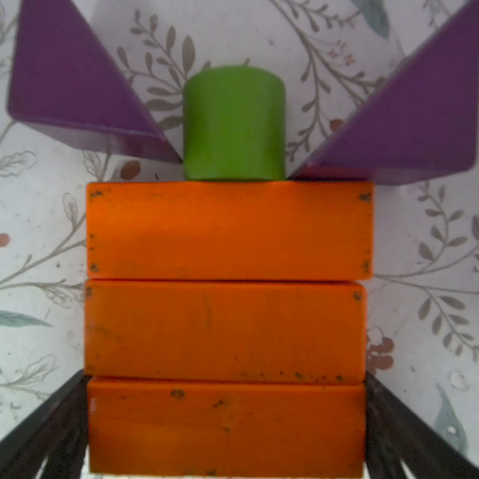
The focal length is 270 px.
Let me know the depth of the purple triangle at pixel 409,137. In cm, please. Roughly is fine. 7 centimetres
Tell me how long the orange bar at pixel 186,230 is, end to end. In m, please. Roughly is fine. 0.09 metres
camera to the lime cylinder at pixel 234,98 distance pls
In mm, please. 79 millimetres
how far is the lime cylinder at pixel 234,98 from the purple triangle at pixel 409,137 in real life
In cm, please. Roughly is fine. 5 centimetres
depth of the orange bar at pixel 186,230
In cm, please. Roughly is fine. 8 centimetres
